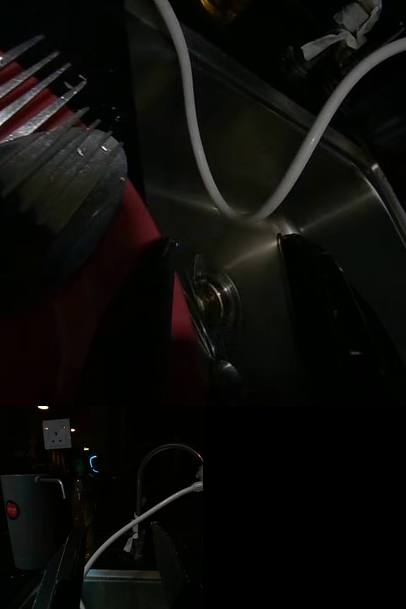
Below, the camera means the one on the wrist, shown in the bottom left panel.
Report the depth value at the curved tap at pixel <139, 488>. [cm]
~46.0 cm
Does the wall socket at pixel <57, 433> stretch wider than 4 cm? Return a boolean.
True
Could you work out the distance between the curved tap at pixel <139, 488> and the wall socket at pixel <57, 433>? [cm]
~29.3 cm
